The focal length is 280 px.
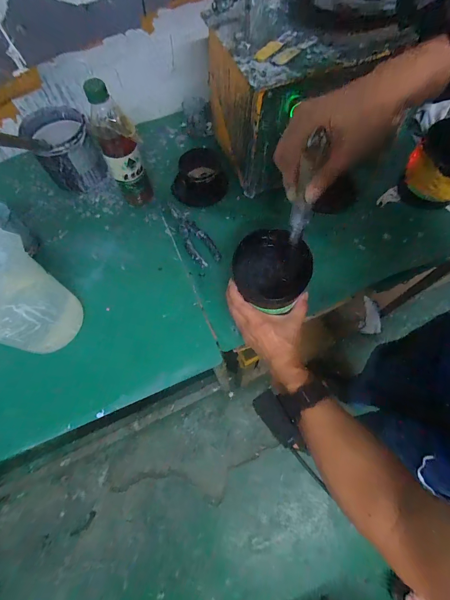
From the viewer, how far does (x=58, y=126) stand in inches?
23.12

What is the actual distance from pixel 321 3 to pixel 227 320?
502 mm

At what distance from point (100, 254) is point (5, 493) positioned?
1.046m

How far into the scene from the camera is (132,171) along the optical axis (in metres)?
0.525

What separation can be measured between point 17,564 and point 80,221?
1.287 metres

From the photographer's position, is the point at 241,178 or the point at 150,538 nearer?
the point at 241,178

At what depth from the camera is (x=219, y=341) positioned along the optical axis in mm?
481

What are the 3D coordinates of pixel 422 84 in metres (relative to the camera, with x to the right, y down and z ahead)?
(0.184, -0.201, 0.261)

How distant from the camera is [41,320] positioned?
0.397 metres

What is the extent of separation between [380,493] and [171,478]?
3.408ft

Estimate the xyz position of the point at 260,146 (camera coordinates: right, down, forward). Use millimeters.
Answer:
(65, -279, 510)

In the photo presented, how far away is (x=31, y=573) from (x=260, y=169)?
5.102 feet

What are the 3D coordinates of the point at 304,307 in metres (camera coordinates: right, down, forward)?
(0.125, 0.011, 0.441)

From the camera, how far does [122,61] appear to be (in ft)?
2.054

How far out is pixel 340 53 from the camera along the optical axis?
0.440 m

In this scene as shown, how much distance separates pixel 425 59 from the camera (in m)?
0.254

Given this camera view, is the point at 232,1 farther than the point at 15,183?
No

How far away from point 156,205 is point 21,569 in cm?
138.5

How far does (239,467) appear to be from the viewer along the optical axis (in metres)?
1.115

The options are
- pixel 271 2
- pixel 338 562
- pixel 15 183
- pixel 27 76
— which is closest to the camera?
pixel 271 2

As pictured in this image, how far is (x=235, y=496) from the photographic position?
3.520 ft

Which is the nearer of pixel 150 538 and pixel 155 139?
pixel 155 139

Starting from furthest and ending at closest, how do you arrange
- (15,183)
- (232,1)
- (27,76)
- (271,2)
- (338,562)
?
1. (338,562)
2. (15,183)
3. (27,76)
4. (271,2)
5. (232,1)
